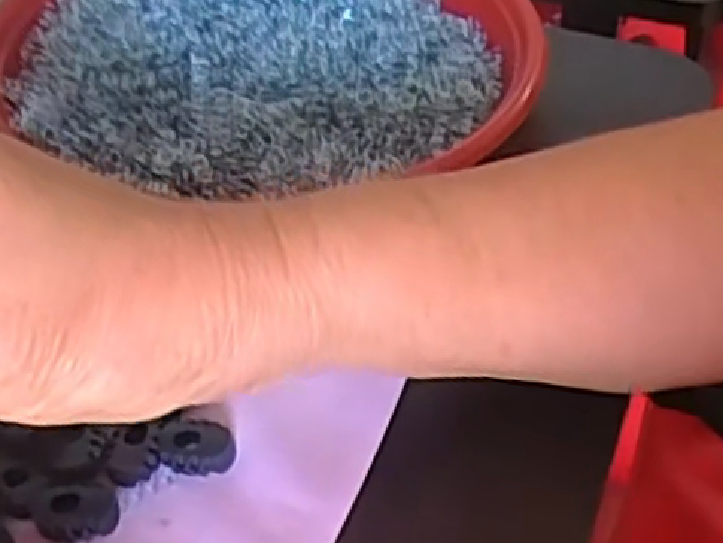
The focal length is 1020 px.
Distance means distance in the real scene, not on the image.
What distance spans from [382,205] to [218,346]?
0.194ft

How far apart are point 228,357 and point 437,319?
0.056 m

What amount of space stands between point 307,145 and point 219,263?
17.1 cm

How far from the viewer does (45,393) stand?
21.1 centimetres

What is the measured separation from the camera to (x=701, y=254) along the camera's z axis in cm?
28.4

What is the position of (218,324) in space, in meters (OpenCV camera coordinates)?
(-0.031, 0.011, 0.225)

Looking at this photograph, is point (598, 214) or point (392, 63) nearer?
point (598, 214)

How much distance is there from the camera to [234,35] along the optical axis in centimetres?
40.3

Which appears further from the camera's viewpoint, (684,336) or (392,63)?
(392,63)

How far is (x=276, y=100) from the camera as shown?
1.309 feet

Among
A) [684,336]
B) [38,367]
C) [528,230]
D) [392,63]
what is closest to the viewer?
[38,367]

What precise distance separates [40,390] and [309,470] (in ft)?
0.375

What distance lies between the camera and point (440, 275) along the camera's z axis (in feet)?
0.829

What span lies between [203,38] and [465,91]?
0.108m

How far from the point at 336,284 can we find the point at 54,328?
6.6 centimetres

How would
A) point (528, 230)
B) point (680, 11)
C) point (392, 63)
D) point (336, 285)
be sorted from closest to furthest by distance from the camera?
1. point (336, 285)
2. point (528, 230)
3. point (392, 63)
4. point (680, 11)

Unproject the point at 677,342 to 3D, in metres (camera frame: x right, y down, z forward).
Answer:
(0.092, 0.021, 0.294)

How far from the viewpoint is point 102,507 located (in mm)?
298

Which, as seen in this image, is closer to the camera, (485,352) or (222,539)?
(485,352)

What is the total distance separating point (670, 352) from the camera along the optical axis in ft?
0.974

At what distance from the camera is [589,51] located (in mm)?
483

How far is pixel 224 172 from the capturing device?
387mm

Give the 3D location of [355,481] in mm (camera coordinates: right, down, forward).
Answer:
(-2, 61, 301)
